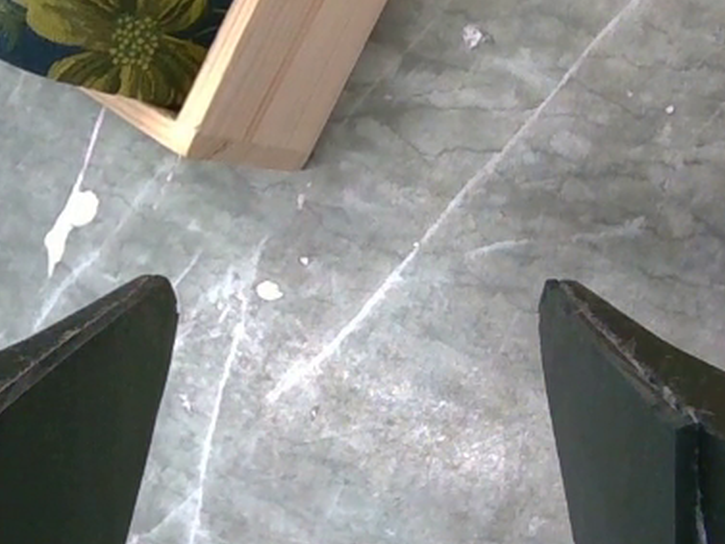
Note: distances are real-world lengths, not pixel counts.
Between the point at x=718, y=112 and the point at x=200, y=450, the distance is 178 mm.
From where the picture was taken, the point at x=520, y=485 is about 219 mm away.
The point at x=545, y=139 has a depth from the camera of 213 mm.
